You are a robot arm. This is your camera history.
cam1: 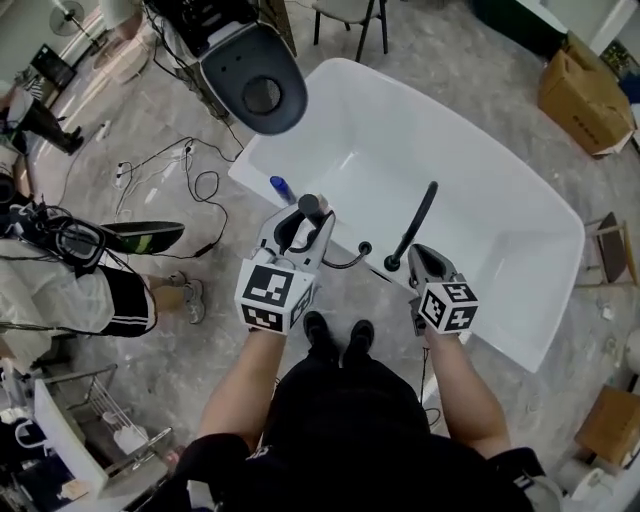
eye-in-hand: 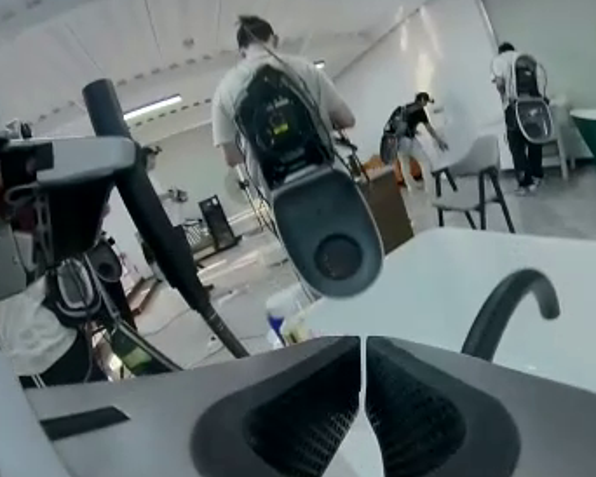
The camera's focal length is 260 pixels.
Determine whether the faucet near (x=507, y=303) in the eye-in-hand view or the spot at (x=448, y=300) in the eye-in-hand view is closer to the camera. the faucet near (x=507, y=303) in the eye-in-hand view
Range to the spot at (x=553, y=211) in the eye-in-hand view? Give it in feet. 5 ft
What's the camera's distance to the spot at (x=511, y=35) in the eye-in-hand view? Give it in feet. 6 ft
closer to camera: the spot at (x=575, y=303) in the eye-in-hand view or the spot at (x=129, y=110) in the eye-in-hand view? the spot at (x=575, y=303) in the eye-in-hand view
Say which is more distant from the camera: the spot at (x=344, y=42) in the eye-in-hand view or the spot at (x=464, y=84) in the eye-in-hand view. the spot at (x=344, y=42) in the eye-in-hand view
